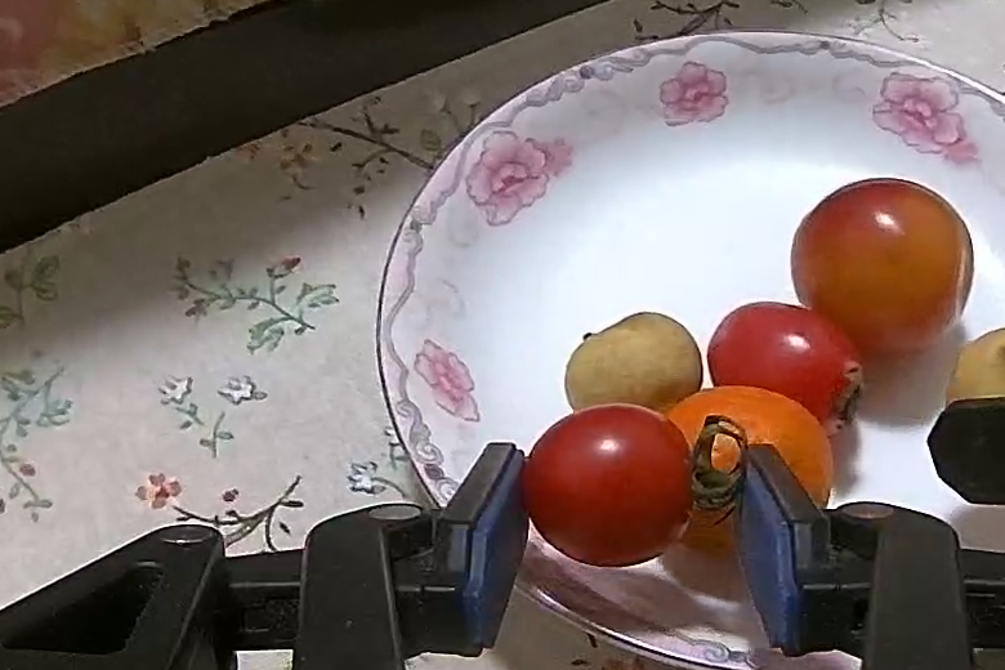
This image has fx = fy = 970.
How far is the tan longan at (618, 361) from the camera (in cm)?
20.3
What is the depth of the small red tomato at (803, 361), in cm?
20.0
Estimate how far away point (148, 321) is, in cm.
24.2
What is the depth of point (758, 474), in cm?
13.9
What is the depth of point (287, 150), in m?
0.28
